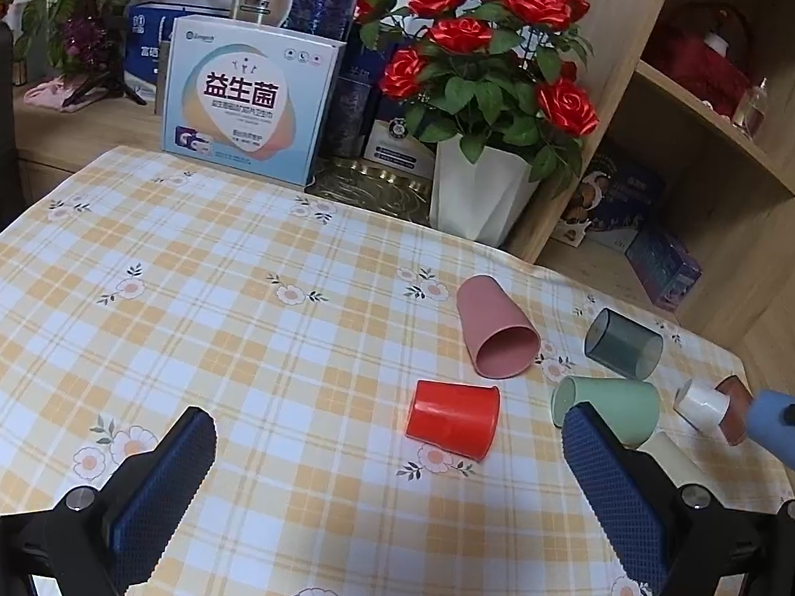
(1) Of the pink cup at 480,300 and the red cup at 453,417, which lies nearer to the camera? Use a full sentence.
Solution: Between the pink cup at 480,300 and the red cup at 453,417, the one more in the foreground is the red cup.
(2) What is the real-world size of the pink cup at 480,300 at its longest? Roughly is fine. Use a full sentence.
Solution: Lengthwise, the pink cup at 480,300 comes in at around 119mm.
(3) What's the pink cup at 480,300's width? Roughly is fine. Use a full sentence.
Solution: The pink cup at 480,300 is approximately 66mm in width.
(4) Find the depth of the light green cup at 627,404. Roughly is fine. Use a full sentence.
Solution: The light green cup at 627,404 sits 374mm from the camera.
